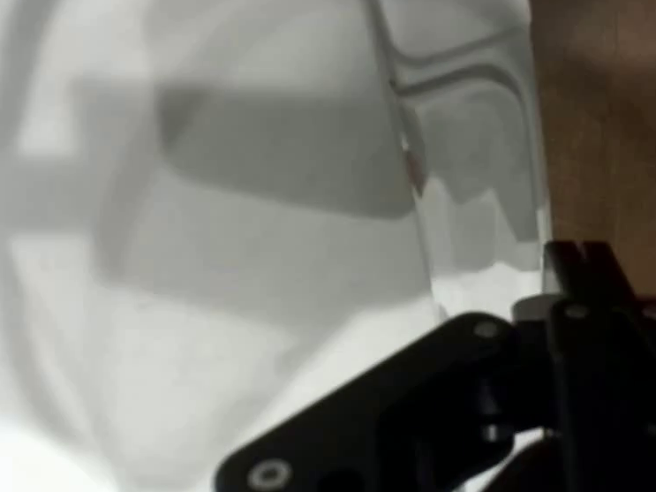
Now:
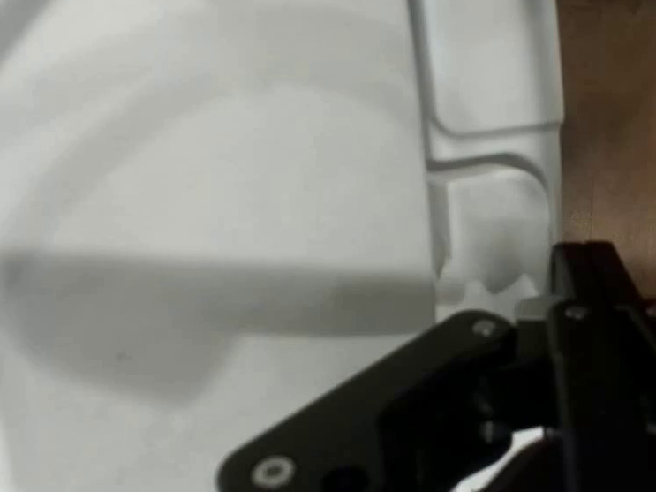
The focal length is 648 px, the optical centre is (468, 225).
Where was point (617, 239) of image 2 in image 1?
[644, 71]
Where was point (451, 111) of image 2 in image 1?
[411, 38]
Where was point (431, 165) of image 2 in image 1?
[397, 89]
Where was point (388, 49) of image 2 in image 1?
out of view
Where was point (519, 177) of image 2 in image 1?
[491, 89]
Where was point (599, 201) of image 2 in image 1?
[623, 33]
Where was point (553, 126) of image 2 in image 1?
[521, 29]
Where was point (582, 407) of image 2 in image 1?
on the gripper
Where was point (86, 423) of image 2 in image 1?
[125, 363]
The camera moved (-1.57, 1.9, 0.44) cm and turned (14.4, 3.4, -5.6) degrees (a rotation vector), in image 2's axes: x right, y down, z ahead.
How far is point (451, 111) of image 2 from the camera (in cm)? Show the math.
In image 1: (411, 38)
Lens distortion: small
With the camera's turn undone = (411, 38) rotated by (-14.4, -3.4, 5.6) degrees = (385, 199)
Shift in y = 199 - 111 = 88 px
Pixels from centre = 199 - 225 = -26 px
Depth = (focal length * move down - pixels from centre * move ahead) / shift = (648 * 1.9 - (-26) * 0.44) / 88 = (1231.2 - (-11.44)) / 88 = 1242.64 / 88 = 14.1 cm
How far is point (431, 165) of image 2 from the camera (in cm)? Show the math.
In image 1: (397, 89)
Lens distortion: small
With the camera's turn undone = (397, 89) rotated by (-14.4, -3.4, 5.6) degrees = (365, 245)
Shift in y = 245 - 165 = 80 px
Pixels from centre = 245 - 225 = 20 px
Depth = (focal length * move down - pixels from centre * move ahead) / shift = (648 * 1.9 - 20 * 0.44) / 80 = (1231.2 - 8.8) / 80 = 1222.4 / 80 = 15.3 cm
